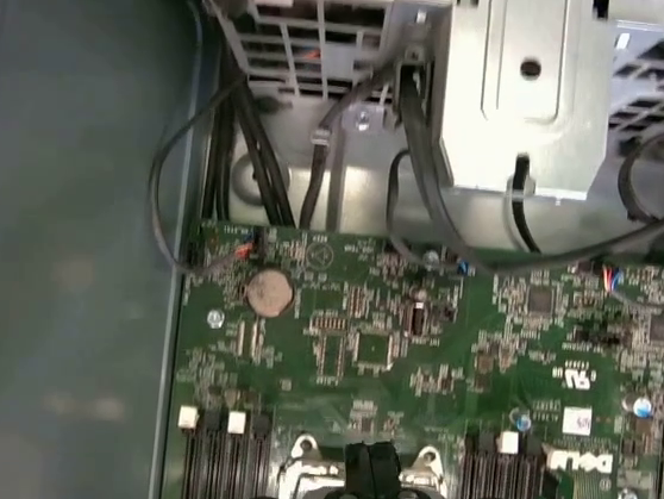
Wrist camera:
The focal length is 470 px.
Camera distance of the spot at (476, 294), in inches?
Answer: 8.4 inches
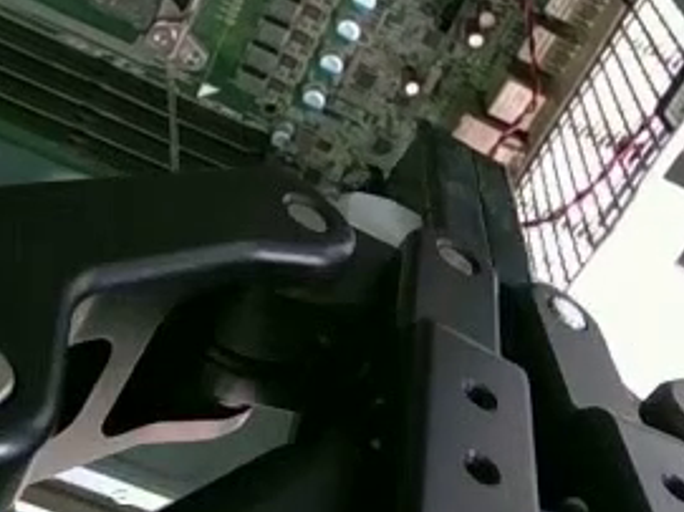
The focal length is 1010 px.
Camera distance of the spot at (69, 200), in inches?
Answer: 3.8 inches
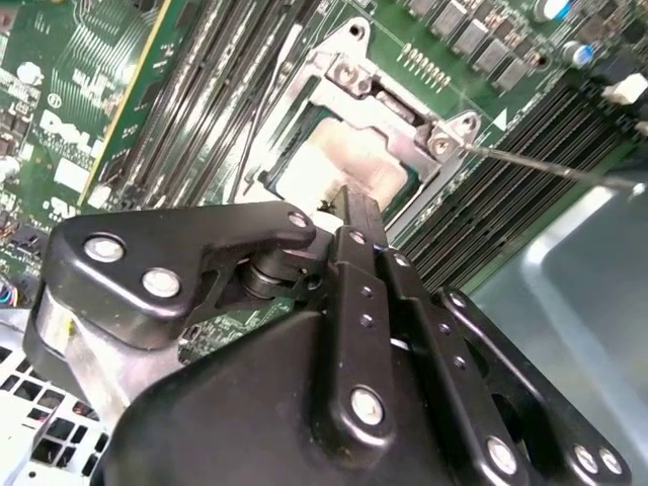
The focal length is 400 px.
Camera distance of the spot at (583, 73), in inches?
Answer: 5.6 inches
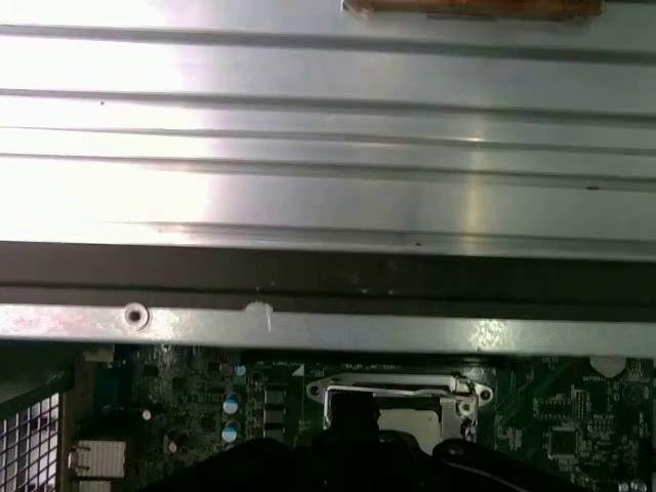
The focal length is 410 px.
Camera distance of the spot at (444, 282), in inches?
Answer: 3.0 inches
